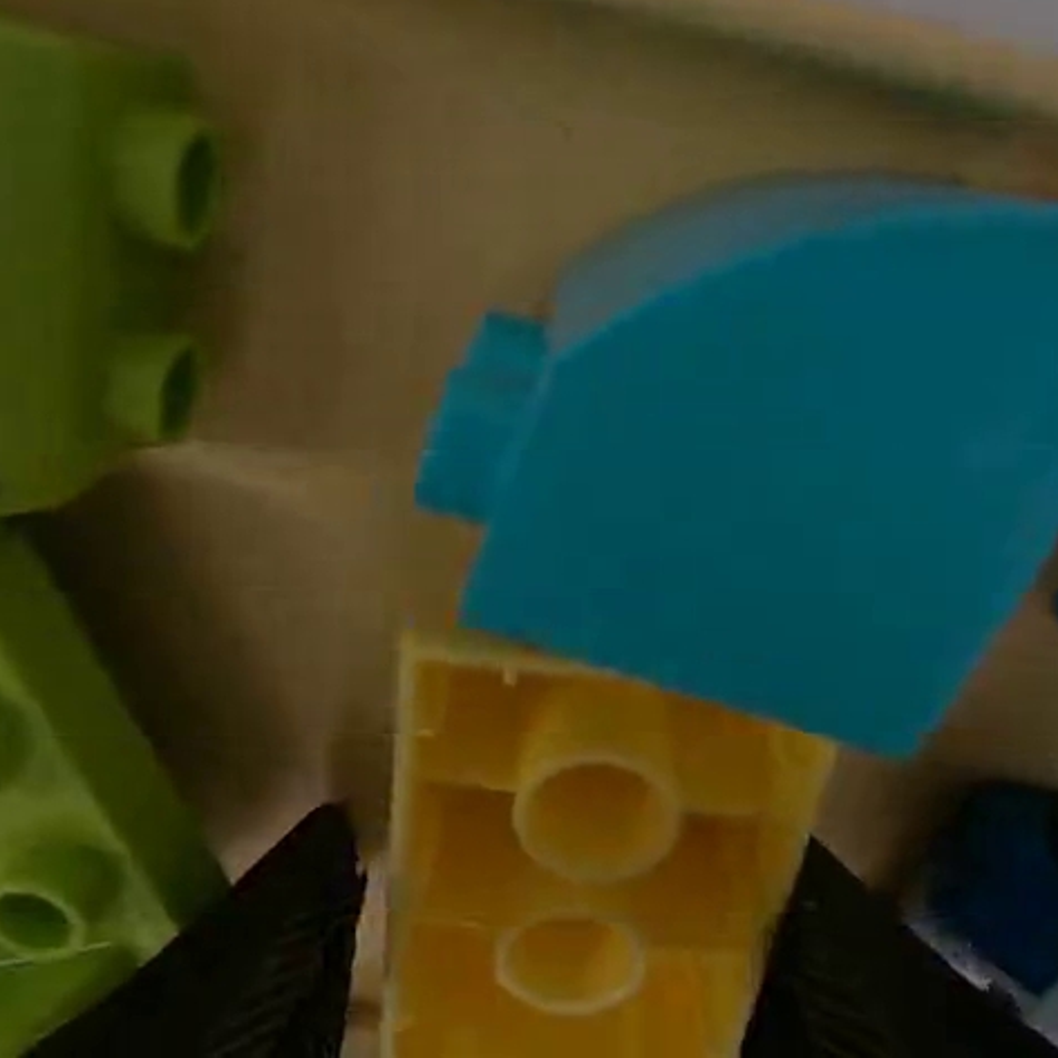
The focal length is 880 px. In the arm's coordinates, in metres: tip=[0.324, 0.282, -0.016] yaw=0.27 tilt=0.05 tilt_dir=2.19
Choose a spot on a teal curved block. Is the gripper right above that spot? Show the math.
Teal curved block: at (830, 455)
Going straight down, the gripper lands at: (540, 846)
Gap right in the picture ≈ 0.016 m
Gap up in the picture ≈ 0.055 m
Picture right, in the arm's axes = (cos(yaw), sin(yaw)) = (cos(0.27), sin(0.27)) = (0.964, 0.267)
Picture up, in the arm's axes = (-sin(yaw), cos(yaw)) = (-0.267, 0.964)
Move = gap right × picture right + gap up × picture up = 0.016 × (0.964, 0.267) + 0.055 × (-0.267, 0.964) = (0.001, 0.057) m
Goal = tip + move = (0.324, 0.282) + (0.001, 0.057) = (0.325, 0.339) m
Length of the move = √(0.001² + 0.057²) = 0.057 m
Lined up (within 0.02 m)? 0.057 ≥ 0.02, so no
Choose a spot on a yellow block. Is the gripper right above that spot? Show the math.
Yellow block: at (584, 844)
Going straight down, the gripper lands at: (540, 846)
Gap right in the picture ≈ 0.004 m
Gap up in the picture ≈ 0.022 m
Picture right, in the arm's axes = (cos(yaw), sin(yaw)) = (cos(0.27), sin(0.27)) = (0.964, 0.267)
Picture up, in the arm's axes = (-sin(yaw), cos(yaw)) = (-0.267, 0.964)
Move = gap right × picture right + gap up × picture up = 0.004 × (0.964, 0.267) + 0.022 × (-0.267, 0.964) = (-0.002, 0.022) m
Goal = tip + move = (0.324, 0.282) + (-0.002, 0.022) = (0.322, 0.304) m
Length of the move = √((-0.002)² + 0.022²) = 0.022 m
Lined up (within 0.02 m)? 0.022 ≥ 0.02, so no
